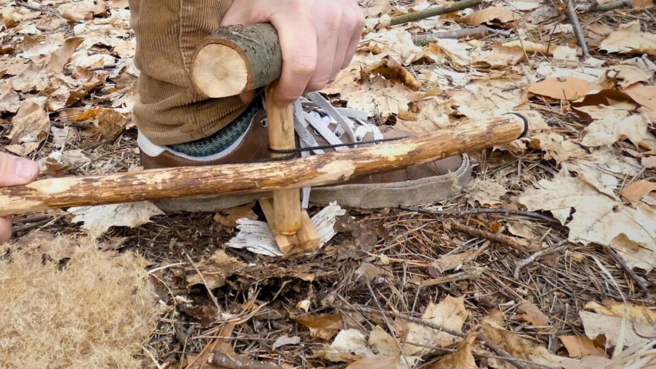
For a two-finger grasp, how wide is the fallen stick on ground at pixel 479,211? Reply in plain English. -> Around 0.5 centimetres across.
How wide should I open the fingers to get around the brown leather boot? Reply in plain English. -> I'd estimate 9.1 centimetres.
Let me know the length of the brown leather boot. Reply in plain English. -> Somewhere around 28.9 centimetres.
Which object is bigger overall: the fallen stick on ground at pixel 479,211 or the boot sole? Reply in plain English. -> Larger one: the boot sole.
